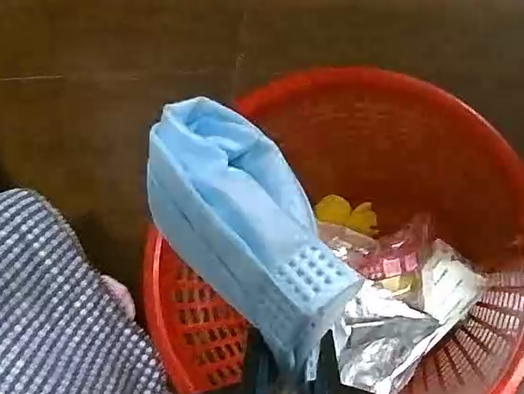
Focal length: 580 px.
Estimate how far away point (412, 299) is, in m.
0.333
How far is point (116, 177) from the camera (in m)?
0.534
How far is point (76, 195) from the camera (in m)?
0.544
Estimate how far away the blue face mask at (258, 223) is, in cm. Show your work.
Real size ~ 2.9 cm
Opposite edges: (201, 276), (300, 186)
Apparent size = sqrt((300 - 201)**2 + (276 - 186)**2) = 134 px
Distance from the camera = focal length * real size / apparent size = 580 * 2.9 / 134 = 12.6 cm
